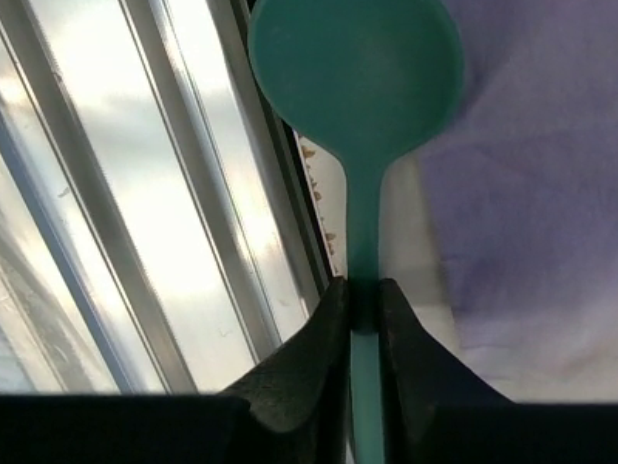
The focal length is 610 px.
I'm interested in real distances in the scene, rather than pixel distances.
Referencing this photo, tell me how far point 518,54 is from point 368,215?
0.152 feet

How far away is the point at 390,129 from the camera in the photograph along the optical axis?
0.123m

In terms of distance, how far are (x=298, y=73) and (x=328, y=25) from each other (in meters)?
0.011

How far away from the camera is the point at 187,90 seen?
135mm

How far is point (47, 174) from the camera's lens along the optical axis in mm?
152

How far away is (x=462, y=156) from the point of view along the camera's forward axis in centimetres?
12.7

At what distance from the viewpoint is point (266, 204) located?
14.4 centimetres

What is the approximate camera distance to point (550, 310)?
0.139 m

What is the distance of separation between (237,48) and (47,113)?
4.8cm

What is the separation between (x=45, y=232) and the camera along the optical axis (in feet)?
0.525

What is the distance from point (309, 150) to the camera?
13.6cm

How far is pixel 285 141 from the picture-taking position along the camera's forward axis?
0.138 metres

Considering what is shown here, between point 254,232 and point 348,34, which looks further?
point 254,232

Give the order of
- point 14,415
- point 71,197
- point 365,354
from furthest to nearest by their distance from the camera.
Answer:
point 71,197
point 365,354
point 14,415

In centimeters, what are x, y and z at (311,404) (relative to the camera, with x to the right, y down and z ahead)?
(0.0, 2.1, 7.5)

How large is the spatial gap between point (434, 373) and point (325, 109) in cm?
6.0

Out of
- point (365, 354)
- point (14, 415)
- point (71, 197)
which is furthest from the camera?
point (71, 197)

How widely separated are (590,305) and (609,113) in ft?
0.152

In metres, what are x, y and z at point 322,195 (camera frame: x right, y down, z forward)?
(0.003, -0.008, 0.141)

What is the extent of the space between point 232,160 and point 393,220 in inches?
1.55

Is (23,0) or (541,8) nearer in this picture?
(541,8)

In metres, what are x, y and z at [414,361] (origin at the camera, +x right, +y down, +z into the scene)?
(0.016, 0.020, 0.092)
